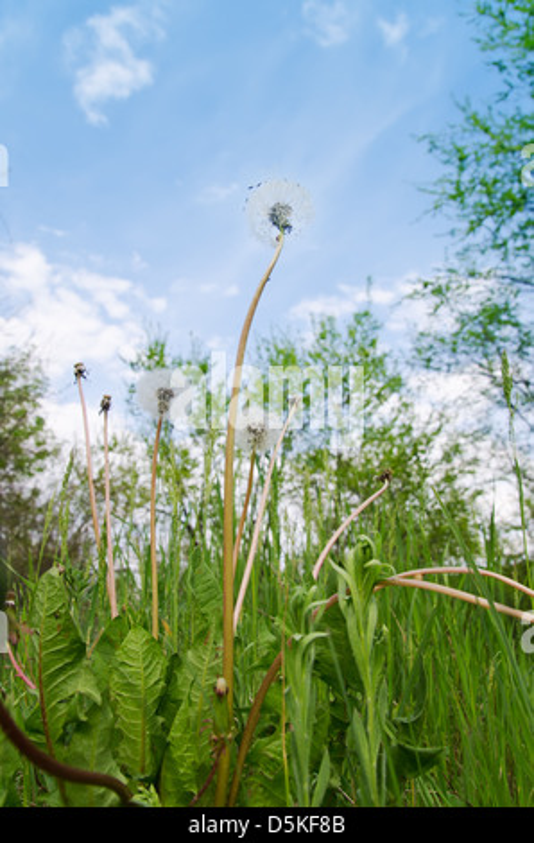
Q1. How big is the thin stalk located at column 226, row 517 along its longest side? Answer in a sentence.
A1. I'd say 14.2 in.

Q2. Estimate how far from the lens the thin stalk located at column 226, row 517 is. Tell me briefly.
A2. Approximately 21.9 in.

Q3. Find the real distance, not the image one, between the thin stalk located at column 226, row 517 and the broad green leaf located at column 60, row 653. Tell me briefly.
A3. About 6.3 in apart.

